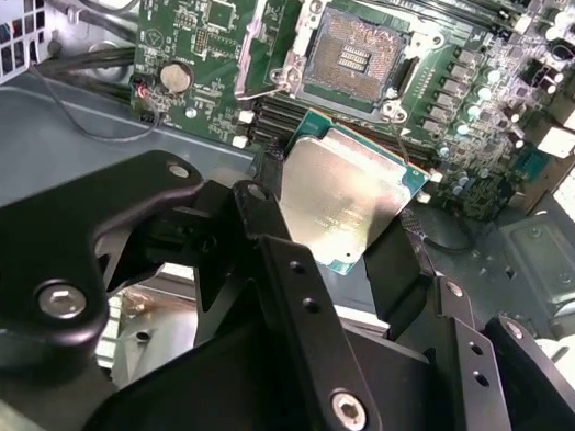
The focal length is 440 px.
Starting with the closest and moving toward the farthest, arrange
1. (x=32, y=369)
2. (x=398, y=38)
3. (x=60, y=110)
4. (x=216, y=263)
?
1. (x=32, y=369)
2. (x=216, y=263)
3. (x=398, y=38)
4. (x=60, y=110)

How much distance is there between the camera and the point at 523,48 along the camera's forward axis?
0.924ft

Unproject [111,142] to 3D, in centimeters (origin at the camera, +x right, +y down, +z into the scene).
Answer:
(-11.8, -5.0, 29.7)

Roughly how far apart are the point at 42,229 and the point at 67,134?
24.6 centimetres

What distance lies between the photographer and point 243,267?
9.7cm

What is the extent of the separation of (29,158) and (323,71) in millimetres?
192

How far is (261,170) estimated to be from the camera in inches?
5.38

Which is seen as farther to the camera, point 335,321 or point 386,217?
point 386,217

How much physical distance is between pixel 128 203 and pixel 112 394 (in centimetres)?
3.9

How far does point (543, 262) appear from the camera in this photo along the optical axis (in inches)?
10.51

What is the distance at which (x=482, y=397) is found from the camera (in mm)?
80

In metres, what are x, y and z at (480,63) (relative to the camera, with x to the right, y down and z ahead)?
(0.131, -0.103, 0.289)

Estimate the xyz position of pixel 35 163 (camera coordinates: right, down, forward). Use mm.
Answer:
(-147, -30, 258)

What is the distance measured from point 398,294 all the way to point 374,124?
20.8cm

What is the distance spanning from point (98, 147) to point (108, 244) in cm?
22.7

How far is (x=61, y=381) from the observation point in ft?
0.207

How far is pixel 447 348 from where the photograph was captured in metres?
0.093

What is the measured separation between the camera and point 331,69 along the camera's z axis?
0.296 metres

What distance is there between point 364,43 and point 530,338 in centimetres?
22.6

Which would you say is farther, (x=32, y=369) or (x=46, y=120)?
(x=46, y=120)

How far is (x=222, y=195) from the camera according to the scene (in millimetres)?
119

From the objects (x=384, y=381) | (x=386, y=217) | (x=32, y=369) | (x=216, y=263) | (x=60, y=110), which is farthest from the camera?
(x=60, y=110)

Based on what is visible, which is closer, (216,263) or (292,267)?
(292,267)
